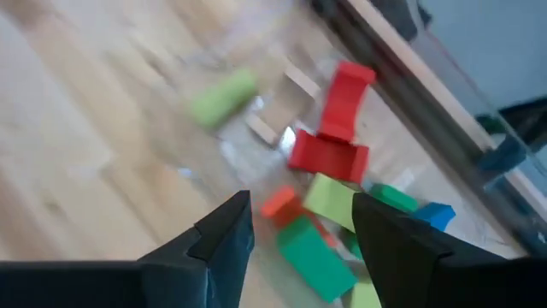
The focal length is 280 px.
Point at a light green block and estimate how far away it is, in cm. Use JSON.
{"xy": [329, 198], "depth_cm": 21.1}
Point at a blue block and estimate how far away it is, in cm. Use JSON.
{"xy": [436, 213], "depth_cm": 21.2}
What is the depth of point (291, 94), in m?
0.251
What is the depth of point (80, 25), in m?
0.261
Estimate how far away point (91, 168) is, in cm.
25.2
